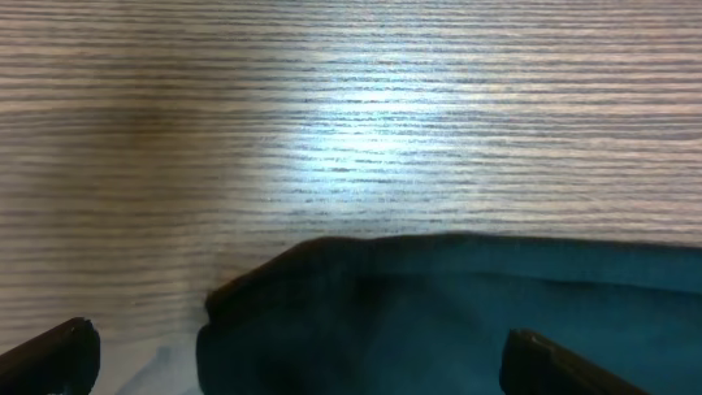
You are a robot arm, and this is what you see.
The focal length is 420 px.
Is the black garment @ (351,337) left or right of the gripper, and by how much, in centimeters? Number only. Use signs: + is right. +2.0
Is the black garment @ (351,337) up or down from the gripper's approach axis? down
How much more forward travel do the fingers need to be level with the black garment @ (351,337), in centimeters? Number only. 5.3
